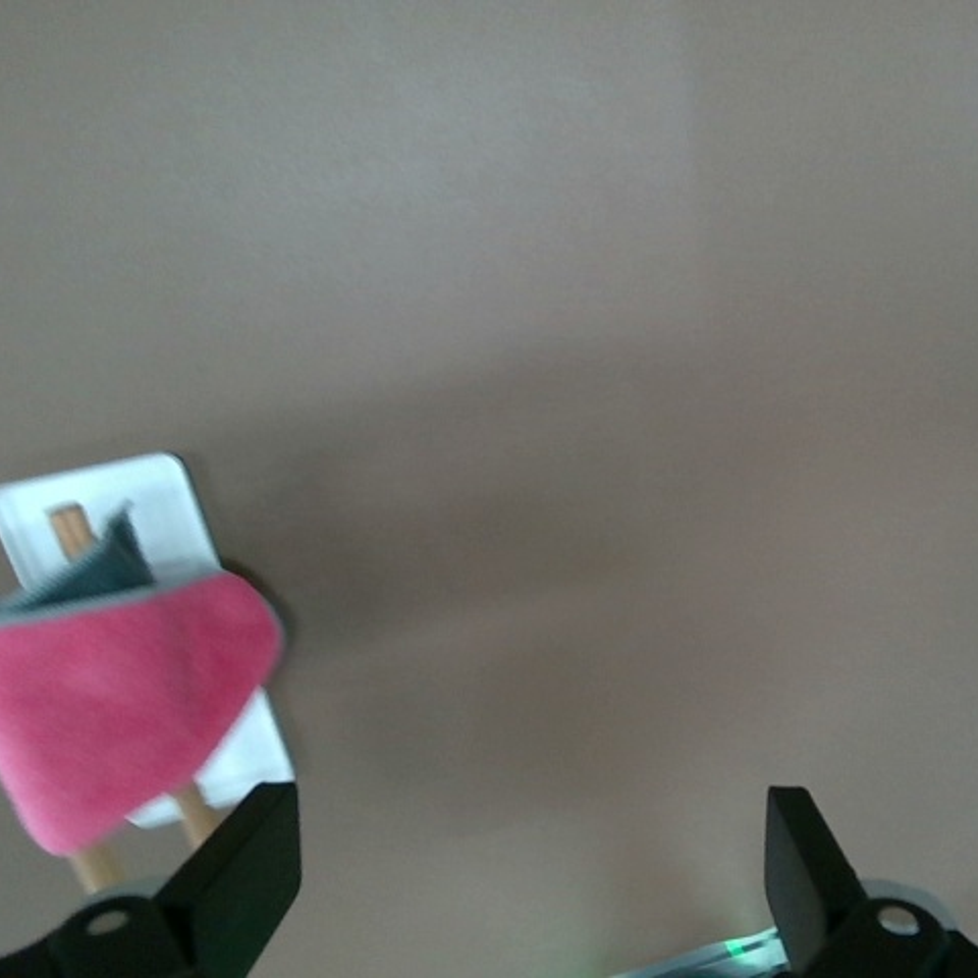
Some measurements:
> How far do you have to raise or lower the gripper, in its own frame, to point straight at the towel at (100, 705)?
6.2 cm down.
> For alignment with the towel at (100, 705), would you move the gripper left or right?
Left.
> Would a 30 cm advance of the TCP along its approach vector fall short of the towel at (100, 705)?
No.
